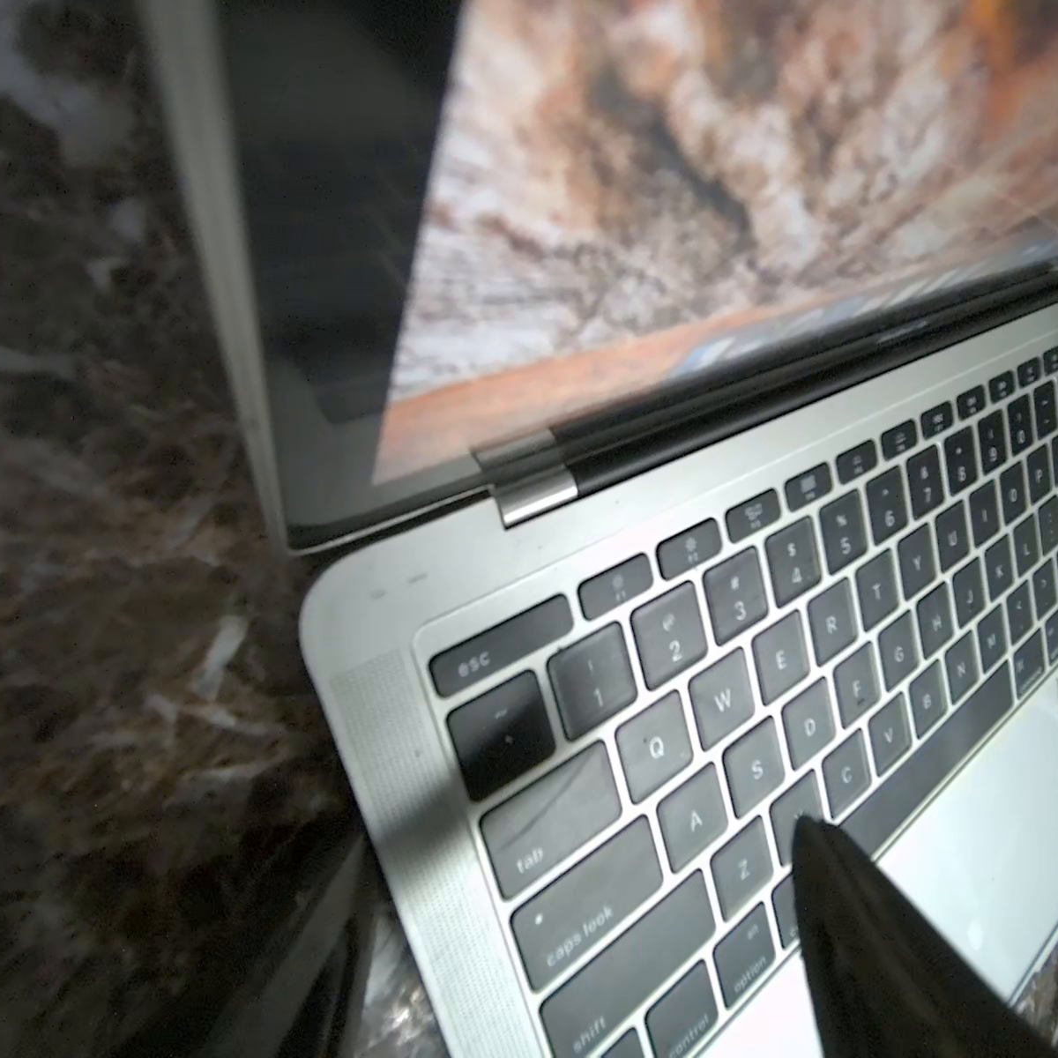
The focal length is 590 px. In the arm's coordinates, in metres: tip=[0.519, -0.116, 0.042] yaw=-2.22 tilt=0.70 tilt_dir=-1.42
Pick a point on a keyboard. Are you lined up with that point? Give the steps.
Keyboard: pixel (778, 670)
Spot straight below the gripper: (545, 811)
Offset right in the picture ≈ 0.060 m
Offset up in the picture ≈ 0.017 m
Picture right, in the arm's axes = (cos(yaw), sin(yaw)) = (cos(-2.22), sin(-2.22)) = (-0.605, -0.797)
Picture up, in the arm's axes = (-sin(yaw), cos(yaw)) = (0.797, -0.605)
Move = offset right × picture right + offset up × picture up = 0.060 × (-0.605, -0.797) + 0.017 × (0.797, -0.605) = (-0.023, -0.058) m
Target = tip + move = (0.519, -0.116) + (-0.023, -0.058) = (0.496, -0.174) m
Distance to move = √((-0.023)² + (-0.058)²) = 0.062 m
Lined up (within 0.02 m)? 0.062 ≥ 0.02, so no
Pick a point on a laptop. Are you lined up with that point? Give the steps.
Laptop: pixel (637, 677)
Spot straight below the gripper: (545, 811)
Offset right in the picture ≈ 0.021 m
Offset up in the picture ≈ 0.021 m
Picture right, in the arm's axes = (cos(yaw), sin(yaw)) = (cos(-2.22), sin(-2.22)) = (-0.605, -0.797)
Picture up, in the arm's axes = (-sin(yaw), cos(yaw)) = (0.797, -0.605)
Move = offset right × picture right + offset up × picture up = 0.021 × (-0.605, -0.797) + 0.021 × (0.797, -0.605) = (0.004, -0.029) m
Target = tip + move = (0.519, -0.116) + (0.004, -0.029) = (0.523, -0.145) m
Distance to move = √(0.004² + (-0.029)²) = 0.029 m
Lined up (within 0.02 m)? 0.029 ≥ 0.02, so no
